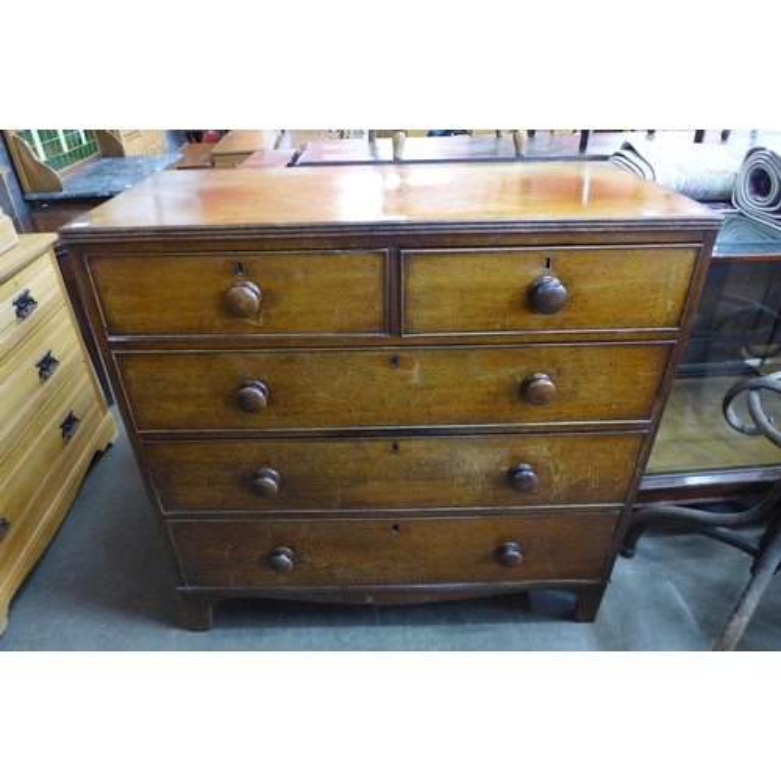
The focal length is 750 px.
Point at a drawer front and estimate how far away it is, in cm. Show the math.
Location: (392, 386)
Opposite edges: (125, 391), (659, 381)
Apparent span = sqrt((659 - 125)**2 + (391 - 381)**2) = 534 px
Real span ~ 95.0 cm
Distance = focal length * real span / apparent span = 750 * 95.0 / 534 = 133.4 cm
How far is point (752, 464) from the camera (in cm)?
189.3
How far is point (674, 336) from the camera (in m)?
1.282
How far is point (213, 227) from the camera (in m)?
1.176
